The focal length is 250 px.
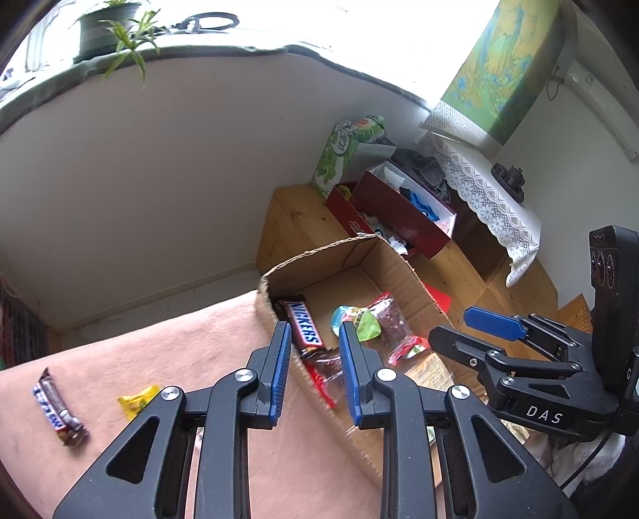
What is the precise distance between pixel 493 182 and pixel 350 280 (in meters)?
0.991

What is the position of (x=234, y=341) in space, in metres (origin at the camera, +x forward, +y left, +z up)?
(0.227, 0.080, -0.076)

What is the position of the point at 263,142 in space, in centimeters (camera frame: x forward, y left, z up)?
(59.0, 13.7, 33.0)

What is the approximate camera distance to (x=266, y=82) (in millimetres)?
439

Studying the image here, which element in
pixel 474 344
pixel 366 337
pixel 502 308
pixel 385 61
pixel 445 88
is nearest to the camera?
pixel 474 344

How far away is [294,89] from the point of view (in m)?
0.491

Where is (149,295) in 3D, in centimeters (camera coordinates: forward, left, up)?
(79.7, 64.1, -11.5)

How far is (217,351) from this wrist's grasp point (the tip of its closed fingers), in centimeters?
13.6

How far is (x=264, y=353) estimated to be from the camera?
9.2cm

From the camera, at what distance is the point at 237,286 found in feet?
3.360

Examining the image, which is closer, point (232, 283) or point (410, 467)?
point (410, 467)

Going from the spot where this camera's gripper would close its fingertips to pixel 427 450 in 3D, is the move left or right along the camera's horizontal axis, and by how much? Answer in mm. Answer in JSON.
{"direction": "right", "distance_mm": 28}

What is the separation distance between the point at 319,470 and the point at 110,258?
0.751 metres

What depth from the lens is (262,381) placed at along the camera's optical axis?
0.249ft

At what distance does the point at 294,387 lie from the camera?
22.1 cm

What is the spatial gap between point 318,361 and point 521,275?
3.256 feet

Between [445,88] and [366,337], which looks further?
[445,88]

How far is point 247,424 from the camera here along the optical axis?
64 mm

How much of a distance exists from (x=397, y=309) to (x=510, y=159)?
223.4 centimetres

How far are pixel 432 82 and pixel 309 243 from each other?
779 millimetres

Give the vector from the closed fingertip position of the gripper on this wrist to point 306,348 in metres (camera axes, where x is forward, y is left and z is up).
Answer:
(0.088, 0.007, -0.042)

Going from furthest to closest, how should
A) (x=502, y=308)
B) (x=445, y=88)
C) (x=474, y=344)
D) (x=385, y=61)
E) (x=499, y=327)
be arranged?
(x=502, y=308)
(x=445, y=88)
(x=385, y=61)
(x=499, y=327)
(x=474, y=344)

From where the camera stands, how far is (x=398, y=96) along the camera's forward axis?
663mm

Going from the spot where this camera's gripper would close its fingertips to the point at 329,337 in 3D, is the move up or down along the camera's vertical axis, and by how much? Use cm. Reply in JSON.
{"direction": "down", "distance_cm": 4.3}

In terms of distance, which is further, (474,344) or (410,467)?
(474,344)

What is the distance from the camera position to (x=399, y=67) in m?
0.551

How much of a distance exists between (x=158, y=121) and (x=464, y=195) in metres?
1.091
